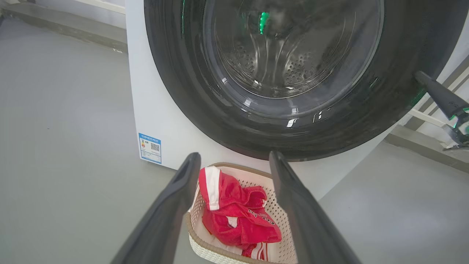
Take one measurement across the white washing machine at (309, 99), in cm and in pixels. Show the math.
Physical size ≈ 60.6 cm
Opposite edges: (133, 99), (418, 99)
Size in pixels = 418 − 133 = 285 px
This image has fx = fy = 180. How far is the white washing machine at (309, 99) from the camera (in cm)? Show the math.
Depth = focal length × physical size / size in pixels = 180 × 60.6 / 285 = 38.3 cm
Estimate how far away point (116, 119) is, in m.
0.76
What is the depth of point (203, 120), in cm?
41.5
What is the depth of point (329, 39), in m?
0.32
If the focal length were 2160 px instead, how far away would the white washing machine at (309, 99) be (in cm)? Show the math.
Depth = focal length × physical size / size in pixels = 2160 × 60.6 / 285 = 459.3 cm
